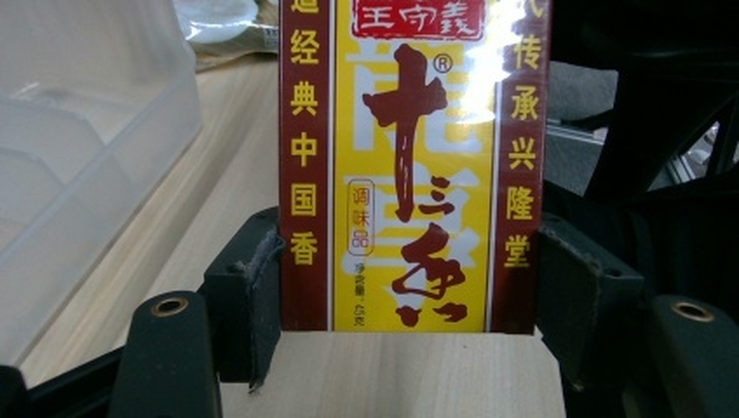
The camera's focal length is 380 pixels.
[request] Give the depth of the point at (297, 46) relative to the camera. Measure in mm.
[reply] Approximately 84mm.
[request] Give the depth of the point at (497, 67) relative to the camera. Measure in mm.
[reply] Approximately 84mm.
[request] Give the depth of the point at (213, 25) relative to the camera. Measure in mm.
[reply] Approximately 324mm.
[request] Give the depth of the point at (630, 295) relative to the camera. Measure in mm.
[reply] Approximately 67mm.
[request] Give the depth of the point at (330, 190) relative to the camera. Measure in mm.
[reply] Approximately 86mm.
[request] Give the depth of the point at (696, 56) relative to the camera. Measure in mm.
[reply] Approximately 308mm.
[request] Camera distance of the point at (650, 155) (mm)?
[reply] About 397mm.
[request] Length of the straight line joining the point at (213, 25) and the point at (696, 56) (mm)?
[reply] My estimate is 404mm.
